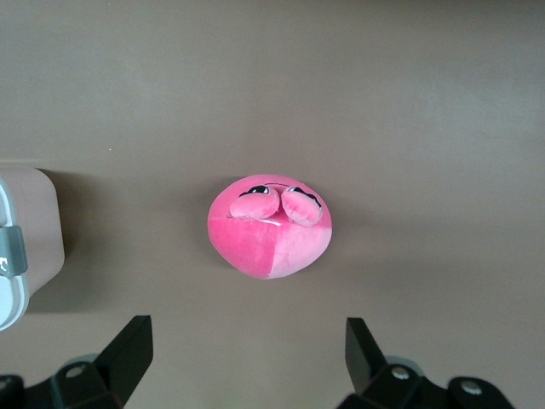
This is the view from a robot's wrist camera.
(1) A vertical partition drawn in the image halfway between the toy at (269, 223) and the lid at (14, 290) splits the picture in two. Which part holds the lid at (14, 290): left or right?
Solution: left
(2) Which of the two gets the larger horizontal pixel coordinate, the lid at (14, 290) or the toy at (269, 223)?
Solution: the toy
